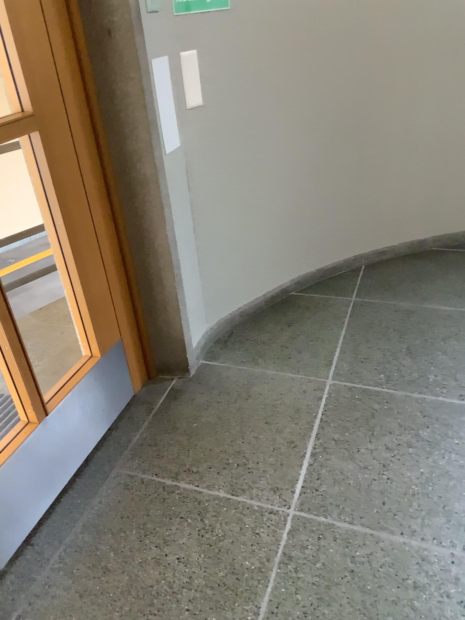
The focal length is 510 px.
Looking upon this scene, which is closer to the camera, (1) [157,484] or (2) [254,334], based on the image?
(1) [157,484]

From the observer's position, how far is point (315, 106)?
8.40 feet

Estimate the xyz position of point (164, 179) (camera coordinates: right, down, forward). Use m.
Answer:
(-0.26, -0.48, 1.97)

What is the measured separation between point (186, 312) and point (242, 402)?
465 mm

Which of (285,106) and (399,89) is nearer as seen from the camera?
(285,106)

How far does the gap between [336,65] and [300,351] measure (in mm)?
1416

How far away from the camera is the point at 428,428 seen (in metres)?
1.95

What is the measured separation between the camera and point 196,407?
7.17 feet

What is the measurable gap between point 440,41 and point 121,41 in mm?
1868

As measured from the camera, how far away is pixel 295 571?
4.98 feet

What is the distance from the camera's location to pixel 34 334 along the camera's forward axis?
2666mm

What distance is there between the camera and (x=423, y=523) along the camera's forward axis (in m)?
1.61

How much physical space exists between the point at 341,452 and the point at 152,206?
116 cm

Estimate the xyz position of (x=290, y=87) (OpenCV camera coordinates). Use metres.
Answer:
(0.28, -1.02, 2.43)

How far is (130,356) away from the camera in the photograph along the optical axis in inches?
87.8

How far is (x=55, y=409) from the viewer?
5.85 feet

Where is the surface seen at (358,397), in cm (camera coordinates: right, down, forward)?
(53, 39, 214)

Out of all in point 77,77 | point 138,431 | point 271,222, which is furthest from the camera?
point 271,222

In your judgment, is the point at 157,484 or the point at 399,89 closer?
the point at 157,484

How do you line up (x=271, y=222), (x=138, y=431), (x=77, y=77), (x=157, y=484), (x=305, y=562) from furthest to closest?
(x=271, y=222)
(x=138, y=431)
(x=157, y=484)
(x=77, y=77)
(x=305, y=562)

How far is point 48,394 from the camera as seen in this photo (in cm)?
184

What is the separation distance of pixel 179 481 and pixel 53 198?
1.07 meters

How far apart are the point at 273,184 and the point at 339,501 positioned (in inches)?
60.9
